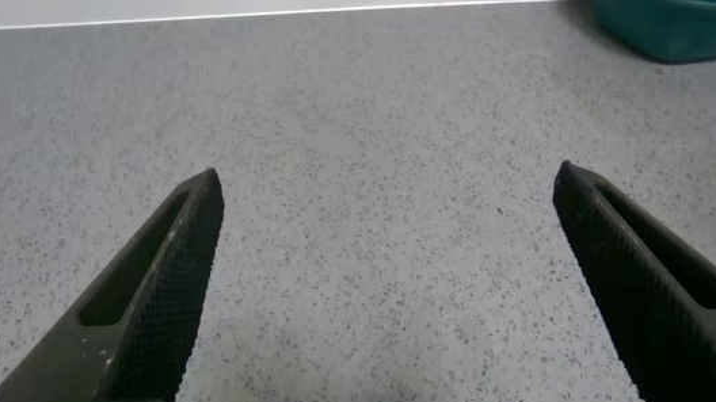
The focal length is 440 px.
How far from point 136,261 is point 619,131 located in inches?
17.61

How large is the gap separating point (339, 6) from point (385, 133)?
0.281m

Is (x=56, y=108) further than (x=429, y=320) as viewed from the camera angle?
Yes

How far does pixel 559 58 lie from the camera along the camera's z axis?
509 millimetres

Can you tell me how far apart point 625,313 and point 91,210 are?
384 millimetres

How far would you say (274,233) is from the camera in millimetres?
339

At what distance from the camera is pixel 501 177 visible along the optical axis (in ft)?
1.234

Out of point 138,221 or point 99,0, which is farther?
point 99,0

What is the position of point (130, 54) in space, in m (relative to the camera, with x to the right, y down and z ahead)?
(-0.282, -0.182, 0.537)

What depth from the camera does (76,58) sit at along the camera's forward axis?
531 mm

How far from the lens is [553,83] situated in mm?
475

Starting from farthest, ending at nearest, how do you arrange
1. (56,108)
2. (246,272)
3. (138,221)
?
(56,108) > (138,221) > (246,272)

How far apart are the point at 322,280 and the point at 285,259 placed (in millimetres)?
33

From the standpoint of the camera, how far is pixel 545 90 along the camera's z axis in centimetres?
46.5

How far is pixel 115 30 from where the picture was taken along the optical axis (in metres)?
0.582

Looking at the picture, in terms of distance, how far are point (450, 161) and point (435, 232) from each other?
0.272 ft

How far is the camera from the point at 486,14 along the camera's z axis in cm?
59.2

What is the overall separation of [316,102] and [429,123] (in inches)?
4.69

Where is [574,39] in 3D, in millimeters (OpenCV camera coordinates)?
(267, -200, 539)

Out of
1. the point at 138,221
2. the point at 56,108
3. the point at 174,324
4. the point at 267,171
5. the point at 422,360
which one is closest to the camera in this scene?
the point at 174,324

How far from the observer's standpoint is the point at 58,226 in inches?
13.62

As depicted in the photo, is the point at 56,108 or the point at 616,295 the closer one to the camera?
the point at 616,295

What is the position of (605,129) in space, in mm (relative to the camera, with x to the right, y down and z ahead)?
(237, -69, 419)
